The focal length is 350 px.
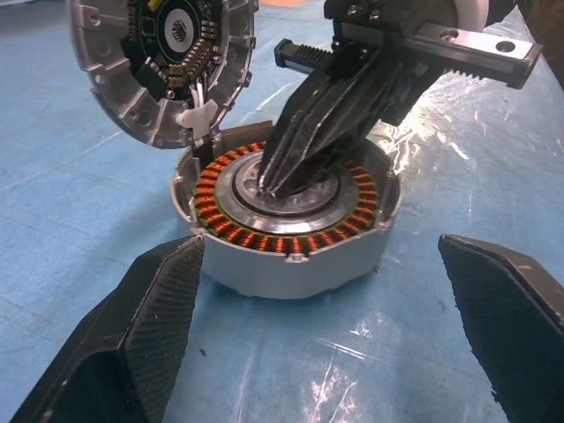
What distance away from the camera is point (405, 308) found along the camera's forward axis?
0.144 meters

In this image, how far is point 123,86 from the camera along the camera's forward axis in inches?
4.37

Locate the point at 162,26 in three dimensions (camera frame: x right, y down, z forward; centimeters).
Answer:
(-4.2, -6.5, 12.1)

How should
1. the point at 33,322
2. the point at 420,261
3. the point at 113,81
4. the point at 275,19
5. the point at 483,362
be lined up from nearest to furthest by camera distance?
1. the point at 483,362
2. the point at 113,81
3. the point at 33,322
4. the point at 420,261
5. the point at 275,19

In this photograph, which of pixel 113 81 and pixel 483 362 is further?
pixel 113 81

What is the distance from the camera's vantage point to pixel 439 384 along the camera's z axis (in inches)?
4.72

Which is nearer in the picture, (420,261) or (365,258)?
(365,258)

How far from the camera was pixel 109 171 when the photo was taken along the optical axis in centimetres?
20.9

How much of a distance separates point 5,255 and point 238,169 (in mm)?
115

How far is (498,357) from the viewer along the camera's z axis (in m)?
0.074

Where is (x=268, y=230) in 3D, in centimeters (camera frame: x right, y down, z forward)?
(-0.5, 0.7, 12.4)

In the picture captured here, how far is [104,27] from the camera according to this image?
0.100m

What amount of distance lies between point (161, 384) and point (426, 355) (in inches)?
3.90

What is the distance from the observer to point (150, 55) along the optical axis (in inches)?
4.74

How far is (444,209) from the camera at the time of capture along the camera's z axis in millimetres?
198

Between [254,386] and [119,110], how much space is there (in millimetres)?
102

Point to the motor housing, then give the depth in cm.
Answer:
(289, 264), 11.6 cm

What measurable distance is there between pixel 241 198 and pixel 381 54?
0.077 m
